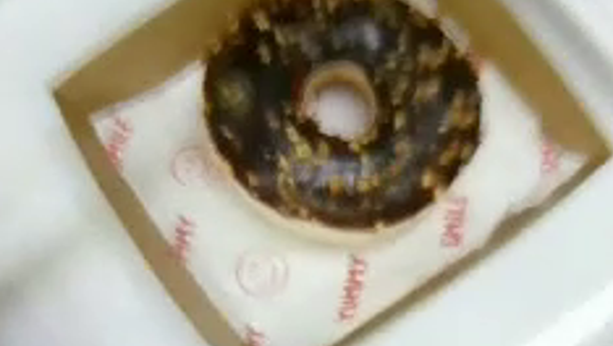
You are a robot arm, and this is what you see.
Query: Give the depth of the square brown cardboard holder at (171, 40) relative to the camera.
Result: 32.5 centimetres
Query: Work out how far the chocolate-iced donut at (313, 35) is from the camera's viewpoint.
Result: 30.6 centimetres
Query: Grasp planning: width of the chocolate-iced donut at (313, 35)?
Result: 8.8 centimetres
